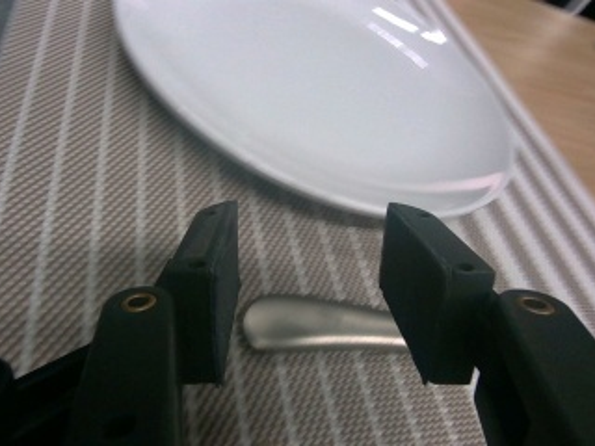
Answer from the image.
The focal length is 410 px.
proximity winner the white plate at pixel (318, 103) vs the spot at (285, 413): spot at (285, 413)
